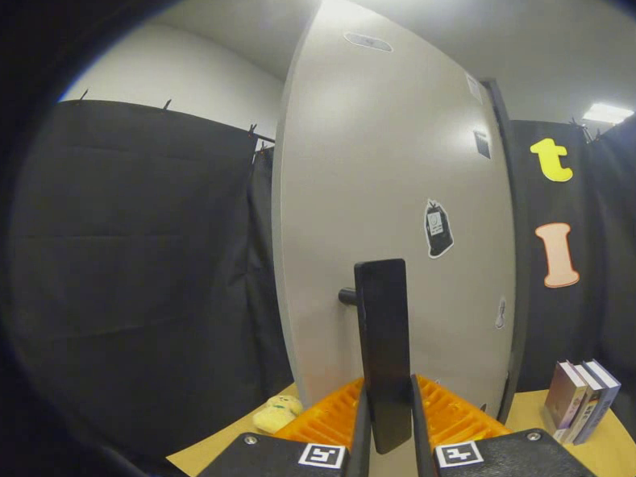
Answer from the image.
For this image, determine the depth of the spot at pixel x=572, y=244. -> 69.5 cm.
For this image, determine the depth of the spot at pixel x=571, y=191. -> 70.7 cm.
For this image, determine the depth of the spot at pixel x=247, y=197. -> 119.0 cm.
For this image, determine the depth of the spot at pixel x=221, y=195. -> 107.0 cm.
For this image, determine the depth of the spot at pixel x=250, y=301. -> 112.8 cm.
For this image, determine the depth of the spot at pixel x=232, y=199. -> 112.3 cm.
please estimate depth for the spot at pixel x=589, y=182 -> 64.5 cm.
